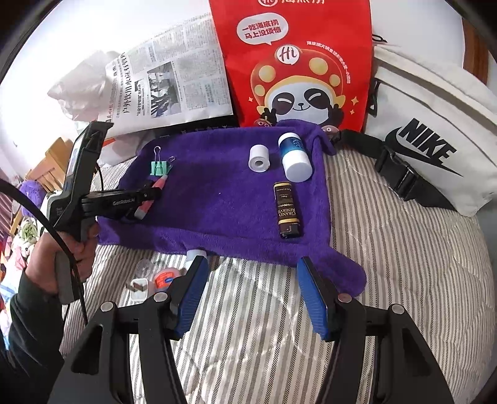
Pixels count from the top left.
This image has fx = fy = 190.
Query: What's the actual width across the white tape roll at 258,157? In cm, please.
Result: 2.8 centimetres.
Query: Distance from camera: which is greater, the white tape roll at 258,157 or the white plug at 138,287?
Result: The white tape roll.
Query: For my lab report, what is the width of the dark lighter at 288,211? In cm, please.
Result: 2.3 centimetres.
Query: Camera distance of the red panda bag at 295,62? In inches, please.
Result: 8.4 inches.
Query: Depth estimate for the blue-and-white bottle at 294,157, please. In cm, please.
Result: 23.3 centimetres.
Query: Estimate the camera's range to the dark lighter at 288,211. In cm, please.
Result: 21.5 centimetres.
